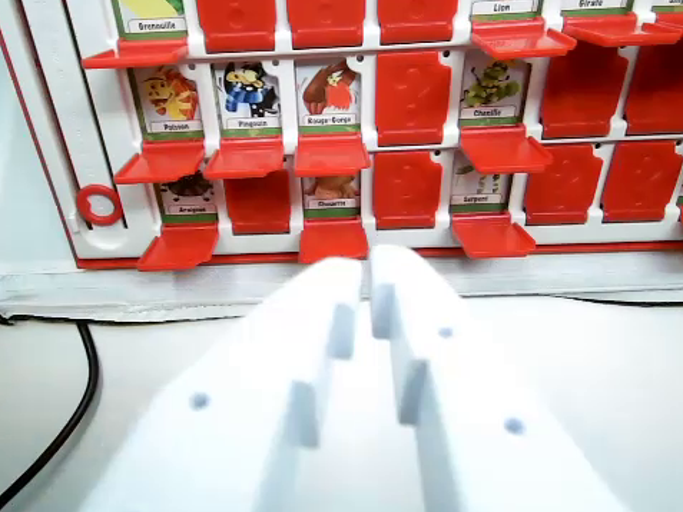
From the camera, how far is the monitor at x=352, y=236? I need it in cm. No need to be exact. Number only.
Not found.
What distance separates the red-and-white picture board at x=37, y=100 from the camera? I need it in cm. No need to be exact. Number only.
18
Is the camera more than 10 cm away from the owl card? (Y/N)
Y.
